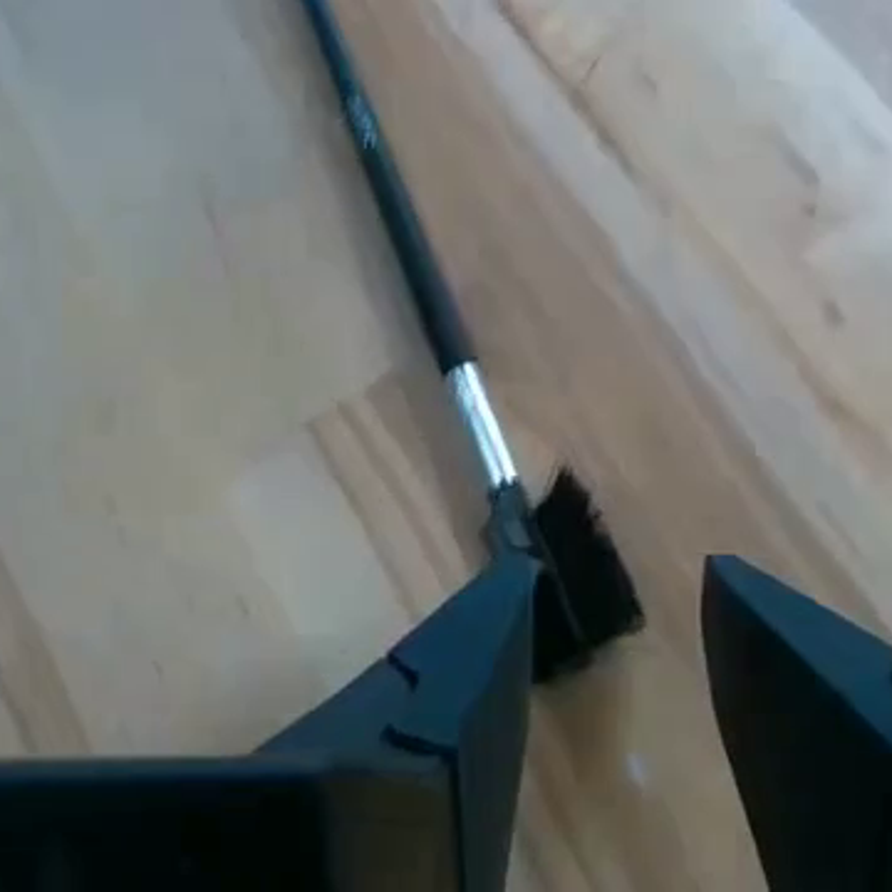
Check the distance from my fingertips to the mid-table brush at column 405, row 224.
Roughly 0.075 meters
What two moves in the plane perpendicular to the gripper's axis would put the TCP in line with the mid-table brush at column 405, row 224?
Left 0.037 meters, up 0.043 meters
